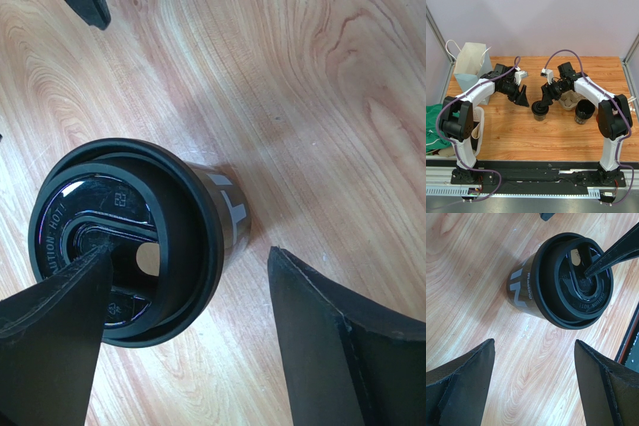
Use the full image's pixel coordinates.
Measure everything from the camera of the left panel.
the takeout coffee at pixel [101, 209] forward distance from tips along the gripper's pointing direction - 13 millimeters
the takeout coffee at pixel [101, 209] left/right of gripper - left
